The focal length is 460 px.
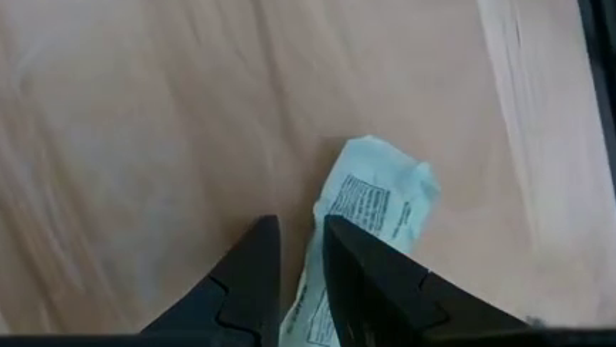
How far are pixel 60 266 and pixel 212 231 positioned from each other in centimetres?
3.1

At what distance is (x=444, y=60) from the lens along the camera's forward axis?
0.125 meters

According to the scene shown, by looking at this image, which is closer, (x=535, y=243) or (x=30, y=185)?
(x=30, y=185)

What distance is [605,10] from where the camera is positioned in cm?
15.5

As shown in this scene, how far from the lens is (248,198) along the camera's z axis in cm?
10.1

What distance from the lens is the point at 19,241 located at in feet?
0.260

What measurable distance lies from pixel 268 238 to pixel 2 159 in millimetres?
52

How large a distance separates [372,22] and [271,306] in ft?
0.239

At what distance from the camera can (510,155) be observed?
0.457 ft

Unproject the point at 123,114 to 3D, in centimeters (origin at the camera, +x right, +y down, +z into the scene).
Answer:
(-3.6, -1.2, 8.6)

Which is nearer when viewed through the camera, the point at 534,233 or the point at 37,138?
the point at 37,138

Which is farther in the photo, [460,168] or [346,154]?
[460,168]

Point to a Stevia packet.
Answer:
(360, 223)

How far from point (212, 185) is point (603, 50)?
13.6 cm

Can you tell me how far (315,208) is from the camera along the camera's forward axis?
10.6cm

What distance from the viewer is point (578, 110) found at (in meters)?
0.153

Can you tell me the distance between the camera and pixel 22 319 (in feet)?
0.265

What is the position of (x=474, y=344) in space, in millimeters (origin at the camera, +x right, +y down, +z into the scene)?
(17, 17, 49)
